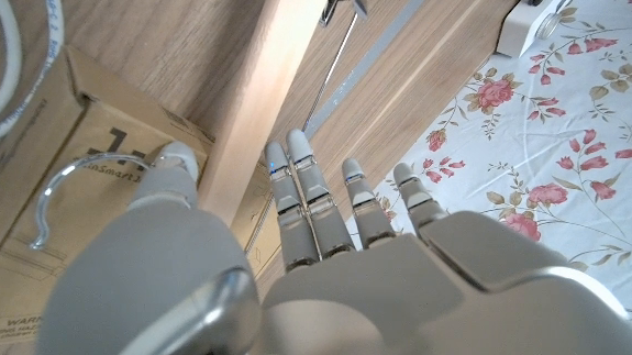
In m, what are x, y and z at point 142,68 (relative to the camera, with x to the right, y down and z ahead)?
(-0.114, -0.065, 0.161)

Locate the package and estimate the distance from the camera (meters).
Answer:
(77, 229), 0.121 meters

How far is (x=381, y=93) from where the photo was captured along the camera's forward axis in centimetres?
34.8

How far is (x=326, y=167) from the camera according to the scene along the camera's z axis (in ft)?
1.190

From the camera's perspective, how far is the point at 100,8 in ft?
0.444

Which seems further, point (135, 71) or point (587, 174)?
point (587, 174)

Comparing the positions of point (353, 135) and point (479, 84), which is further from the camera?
point (479, 84)

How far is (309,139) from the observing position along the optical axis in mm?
303

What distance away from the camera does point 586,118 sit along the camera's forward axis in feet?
1.324

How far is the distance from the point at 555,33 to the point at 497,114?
0.176 metres

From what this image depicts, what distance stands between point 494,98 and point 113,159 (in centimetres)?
58.0

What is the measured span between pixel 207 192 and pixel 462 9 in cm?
41.2

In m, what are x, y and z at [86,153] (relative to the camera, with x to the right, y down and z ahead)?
(-0.102, -0.010, 0.106)

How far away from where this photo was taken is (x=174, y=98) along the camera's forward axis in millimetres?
182

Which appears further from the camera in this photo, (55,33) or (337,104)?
(337,104)

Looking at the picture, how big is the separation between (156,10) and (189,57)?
30 mm

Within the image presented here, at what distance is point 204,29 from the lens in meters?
0.173

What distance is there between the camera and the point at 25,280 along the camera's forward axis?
11.8 centimetres
